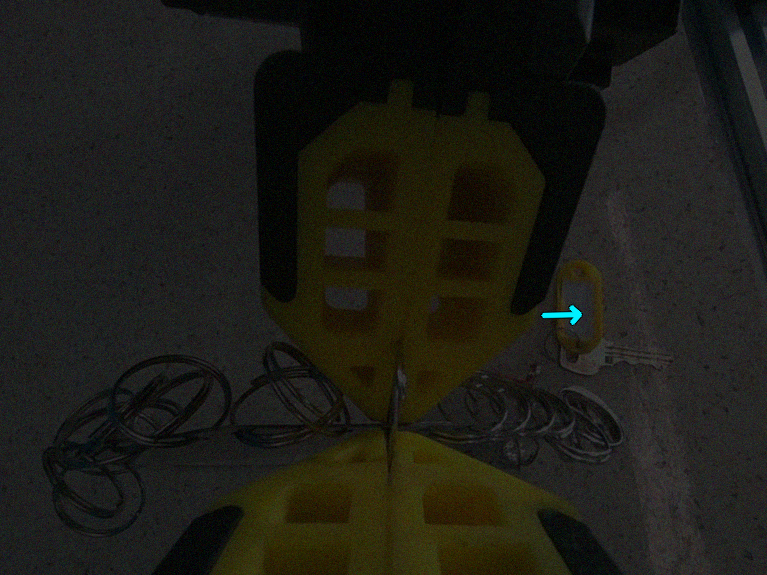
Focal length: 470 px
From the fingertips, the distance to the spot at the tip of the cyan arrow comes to 17.3 centimetres.
